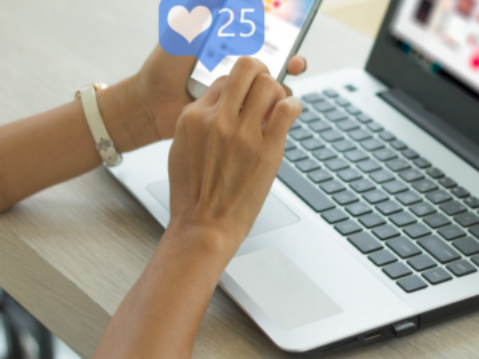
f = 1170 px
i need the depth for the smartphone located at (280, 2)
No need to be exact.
0.95 metres, roughly.
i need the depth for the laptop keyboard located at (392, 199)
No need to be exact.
0.92 metres, roughly.
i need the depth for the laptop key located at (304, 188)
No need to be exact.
0.92 metres, roughly.
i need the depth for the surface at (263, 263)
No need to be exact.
0.84 metres, roughly.
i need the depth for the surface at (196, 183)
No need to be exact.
0.81 metres, roughly.
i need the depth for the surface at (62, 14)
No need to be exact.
1.21 metres, roughly.
